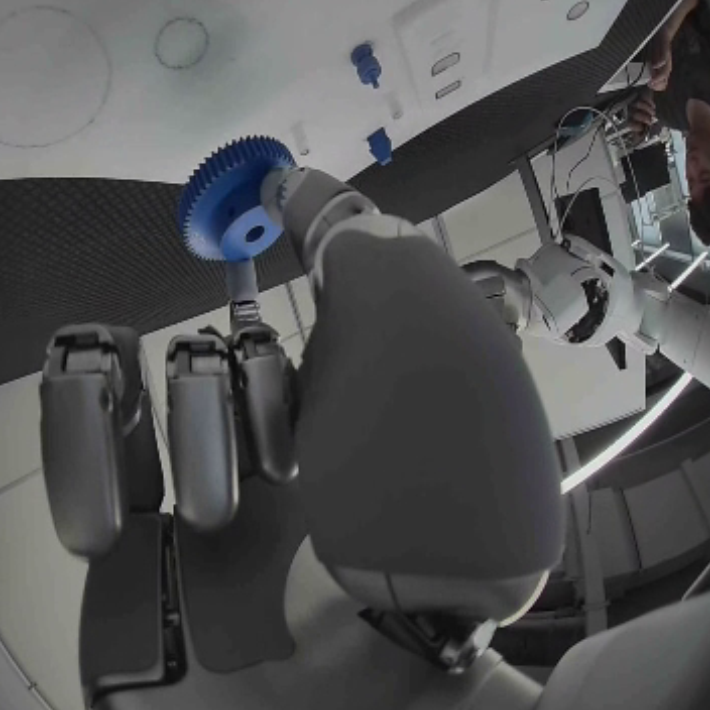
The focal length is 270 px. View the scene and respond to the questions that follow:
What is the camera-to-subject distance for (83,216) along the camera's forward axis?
12.0cm

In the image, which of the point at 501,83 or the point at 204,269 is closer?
the point at 501,83

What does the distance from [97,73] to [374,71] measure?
0.144 metres

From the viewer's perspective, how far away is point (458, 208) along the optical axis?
1.331m

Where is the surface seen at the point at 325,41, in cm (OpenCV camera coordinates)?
(-1.0, -13.2, 10.4)

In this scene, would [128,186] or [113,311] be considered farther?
[113,311]

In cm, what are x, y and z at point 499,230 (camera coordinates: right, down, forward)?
(76.7, -48.8, 126.7)

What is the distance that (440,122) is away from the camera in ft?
0.860

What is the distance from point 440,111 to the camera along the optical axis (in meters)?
0.233

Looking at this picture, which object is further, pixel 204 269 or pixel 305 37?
pixel 204 269

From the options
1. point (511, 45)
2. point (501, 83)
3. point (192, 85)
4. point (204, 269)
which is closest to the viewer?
point (192, 85)

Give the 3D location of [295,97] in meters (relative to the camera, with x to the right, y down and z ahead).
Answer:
(-0.034, -0.130, 0.138)

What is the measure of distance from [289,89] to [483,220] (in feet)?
4.696

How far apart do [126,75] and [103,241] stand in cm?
15.6

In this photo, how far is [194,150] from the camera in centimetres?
13.4

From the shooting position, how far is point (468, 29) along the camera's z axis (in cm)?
12.0

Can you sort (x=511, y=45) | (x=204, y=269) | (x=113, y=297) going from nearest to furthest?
(x=511, y=45), (x=113, y=297), (x=204, y=269)

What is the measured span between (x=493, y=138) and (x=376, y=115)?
1.114 ft

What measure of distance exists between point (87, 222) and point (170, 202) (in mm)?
71

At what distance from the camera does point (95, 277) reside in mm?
201

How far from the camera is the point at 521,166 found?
29.32 inches

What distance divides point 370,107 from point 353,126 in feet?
0.073

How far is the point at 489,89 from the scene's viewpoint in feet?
0.695
